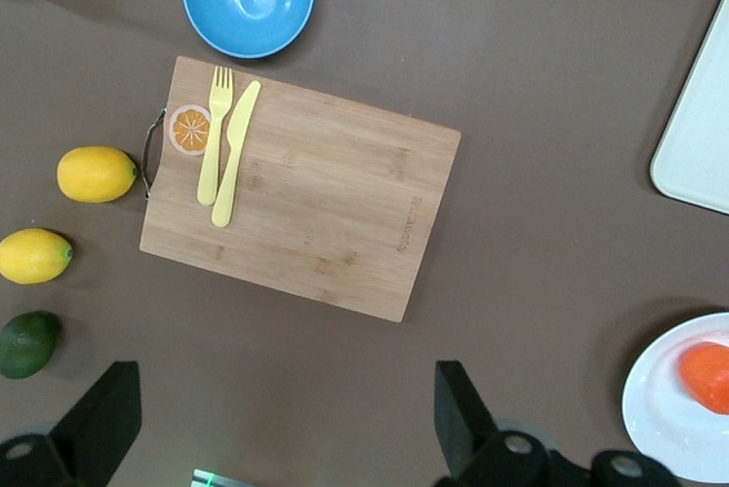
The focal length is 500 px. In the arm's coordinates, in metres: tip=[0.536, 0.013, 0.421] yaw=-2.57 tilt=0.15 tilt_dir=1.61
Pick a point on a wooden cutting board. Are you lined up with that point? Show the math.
Wooden cutting board: at (343, 177)
Spot straight below the gripper: (340, 156)
Gap right in the picture ≈ 0.004 m
Gap up in the picture ≈ -0.023 m
Picture right, in the arm's axes = (cos(yaw), sin(yaw)) = (cos(-2.57), sin(-2.57)) = (-0.841, -0.541)
Picture up, in the arm's axes = (-sin(yaw), cos(yaw)) = (0.541, -0.841)
Move = gap right × picture right + gap up × picture up = 0.004 × (-0.841, -0.541) + (-0.023) × (0.541, -0.841) = (-0.016, 0.017) m
Target = tip + move = (0.536, 0.013) + (-0.016, 0.017) = (0.520, 0.030) m
Length of the move = √((-0.016)² + 0.017²) = 0.023 m
Lined up (within 0.02 m)? 0.023 ≥ 0.02, so no
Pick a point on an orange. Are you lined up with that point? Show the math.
Orange: at (189, 128)
Spot straight below the gripper: (340, 156)
Gap right in the picture ≈ -0.171 m
Gap up in the picture ≈ 0.035 m
Picture right, in the arm's axes = (cos(yaw), sin(yaw)) = (cos(-2.57), sin(-2.57)) = (-0.841, -0.541)
Picture up, in the arm's axes = (-sin(yaw), cos(yaw)) = (0.541, -0.841)
Move = gap right × picture right + gap up × picture up = -0.171 × (-0.841, -0.541) + 0.035 × (0.541, -0.841) = (0.163, 0.063) m
Target = tip + move = (0.536, 0.013) + (0.163, 0.063) = (0.699, 0.076) m
Length of the move = √(0.163² + 0.063²) = 0.175 m
Lined up (within 0.02 m)? 0.175 ≥ 0.02, so no
